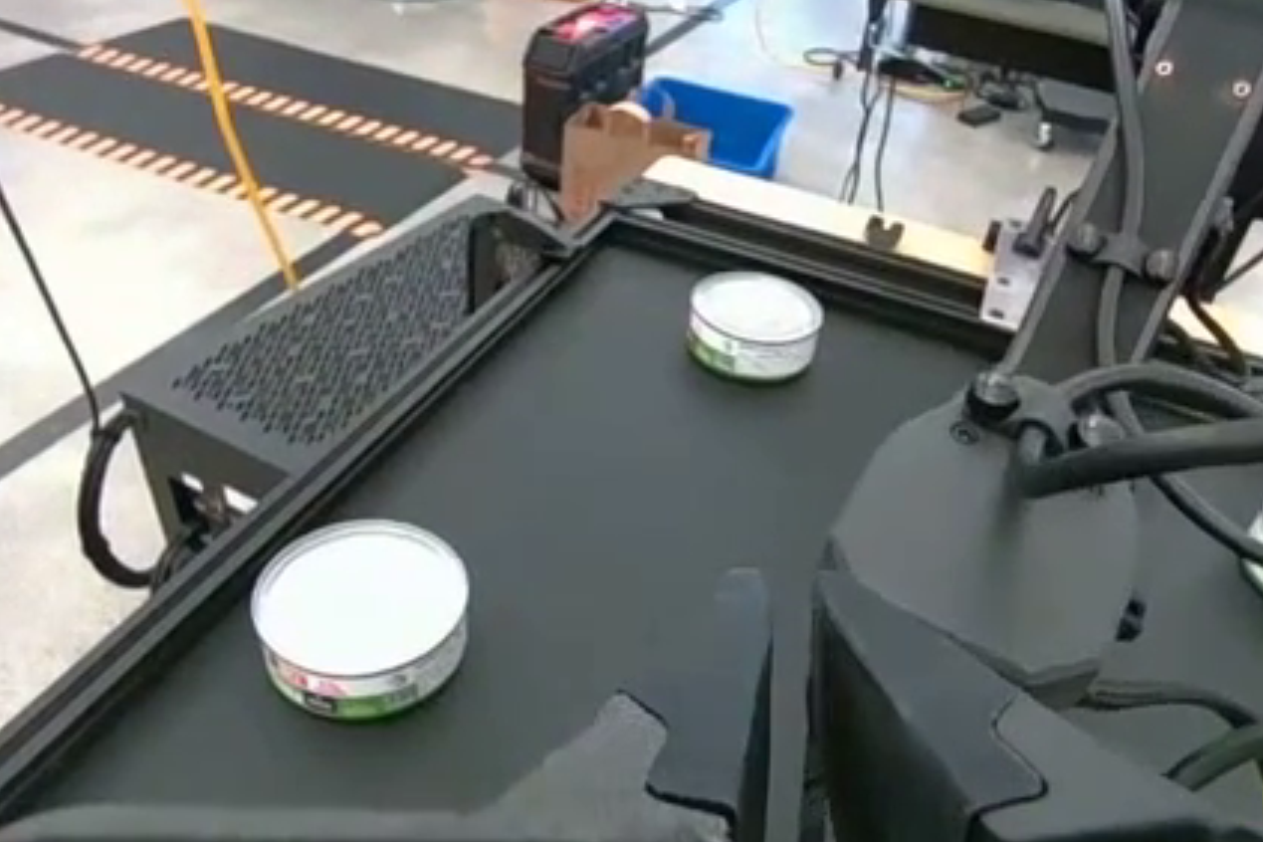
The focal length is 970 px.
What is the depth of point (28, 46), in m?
3.093
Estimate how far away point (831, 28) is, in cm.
413.1
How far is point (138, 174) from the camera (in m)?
2.529
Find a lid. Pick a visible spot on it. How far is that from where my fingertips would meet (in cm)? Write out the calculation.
Where the fingertips would meet: at (787, 630), depth ≈ 11.0 cm
Lid: at (362, 595), depth ≈ 40.4 cm
Forward = object depth - fingertip depth = 40.4 - 11.0 = 29.4 cm
Right of the fingertips ≈ -15.0 cm
Down from the fingertips ≈ 3.7 cm
Straight-line distance = sqrt(forward^2 + right^2 + down^2) = sqrt(29.4^2 + (-15.0)^2 + 3.7^2) = 33.2 cm
